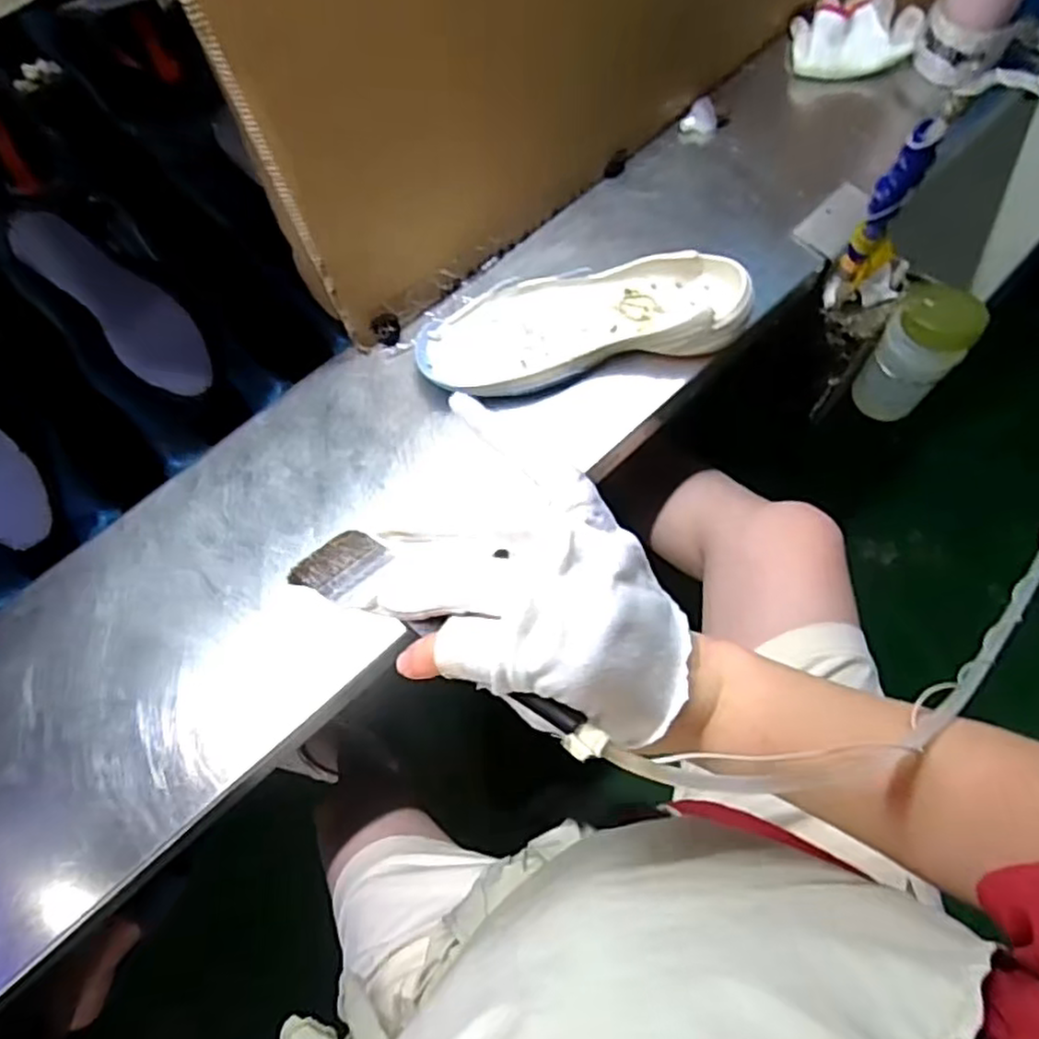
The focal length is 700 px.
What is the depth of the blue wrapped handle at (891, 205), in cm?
56.8
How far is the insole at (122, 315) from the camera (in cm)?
66.6
